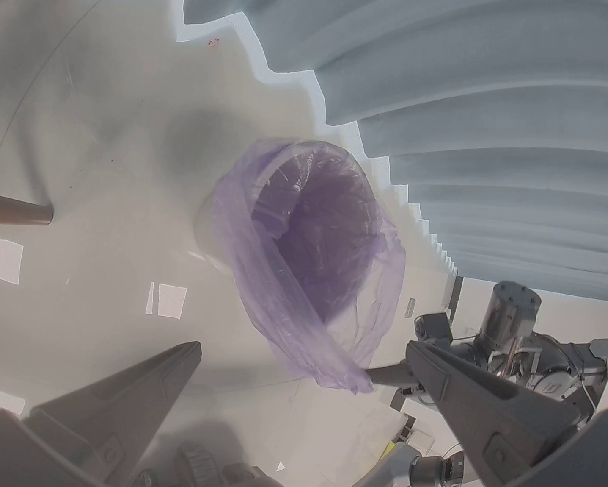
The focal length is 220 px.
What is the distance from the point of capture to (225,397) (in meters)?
0.450

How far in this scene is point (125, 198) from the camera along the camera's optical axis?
0.951 feet

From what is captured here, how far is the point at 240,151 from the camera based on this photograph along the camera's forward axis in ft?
1.357

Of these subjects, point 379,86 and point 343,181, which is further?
point 379,86

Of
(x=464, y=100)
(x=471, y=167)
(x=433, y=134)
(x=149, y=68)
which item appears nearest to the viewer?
(x=149, y=68)

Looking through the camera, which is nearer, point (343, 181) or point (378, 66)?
point (343, 181)

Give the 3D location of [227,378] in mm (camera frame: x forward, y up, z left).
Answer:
(448, -315, 177)

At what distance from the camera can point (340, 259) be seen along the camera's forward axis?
34.9 centimetres

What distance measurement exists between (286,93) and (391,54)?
0.253 metres

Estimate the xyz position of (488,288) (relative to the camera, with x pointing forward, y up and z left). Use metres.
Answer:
(1.949, -0.489, -2.007)

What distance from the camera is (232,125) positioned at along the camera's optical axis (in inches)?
15.49

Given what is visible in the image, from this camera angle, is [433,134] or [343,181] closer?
[343,181]

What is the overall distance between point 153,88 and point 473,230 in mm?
1359

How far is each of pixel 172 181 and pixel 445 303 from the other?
2.527 meters

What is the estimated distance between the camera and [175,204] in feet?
1.139

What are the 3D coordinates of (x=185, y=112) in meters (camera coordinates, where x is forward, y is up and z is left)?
(0.330, 0.237, 0.213)

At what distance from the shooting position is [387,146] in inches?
22.86

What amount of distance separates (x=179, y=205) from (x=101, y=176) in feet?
0.466

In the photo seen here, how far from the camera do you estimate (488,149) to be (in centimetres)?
49.2

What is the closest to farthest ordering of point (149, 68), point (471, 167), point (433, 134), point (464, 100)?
point (149, 68) → point (464, 100) → point (433, 134) → point (471, 167)

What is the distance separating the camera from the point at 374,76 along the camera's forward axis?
394 mm

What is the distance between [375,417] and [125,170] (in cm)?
174.5

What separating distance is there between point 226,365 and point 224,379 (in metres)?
0.038
